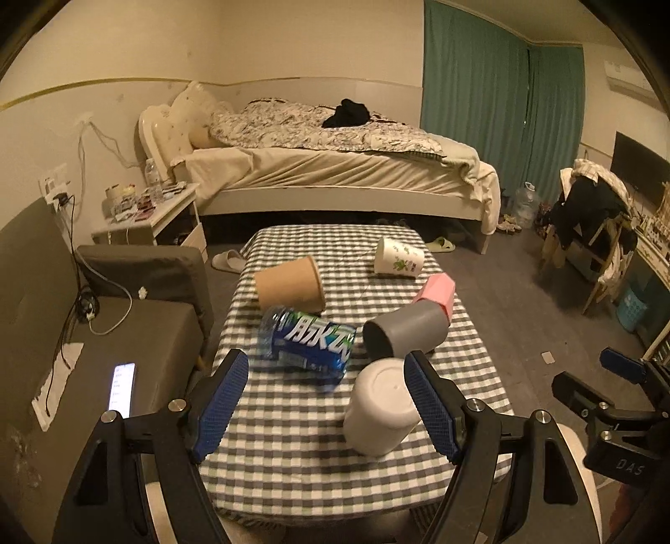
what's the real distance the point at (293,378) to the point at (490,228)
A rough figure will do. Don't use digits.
sixty-two inches

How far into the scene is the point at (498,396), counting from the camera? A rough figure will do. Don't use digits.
eleven inches

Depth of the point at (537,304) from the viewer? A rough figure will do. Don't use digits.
forty-five inches

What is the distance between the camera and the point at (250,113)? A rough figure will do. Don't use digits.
sixty-one inches

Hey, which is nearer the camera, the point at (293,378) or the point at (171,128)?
the point at (293,378)

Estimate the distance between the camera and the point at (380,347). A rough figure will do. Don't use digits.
twelve inches

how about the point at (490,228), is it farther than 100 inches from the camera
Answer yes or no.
no

